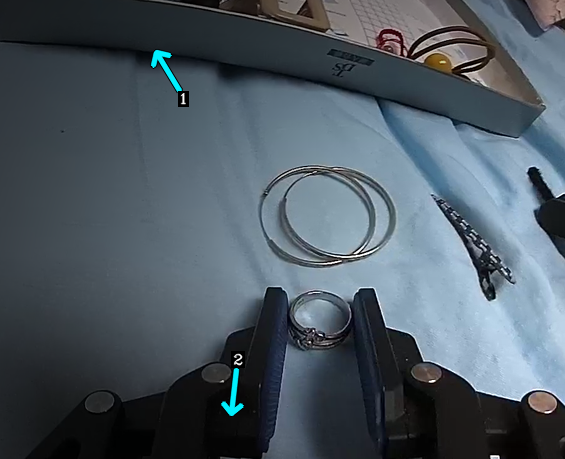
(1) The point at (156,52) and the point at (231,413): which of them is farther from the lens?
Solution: The point at (156,52).
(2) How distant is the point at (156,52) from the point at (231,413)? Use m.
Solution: 0.159 m.
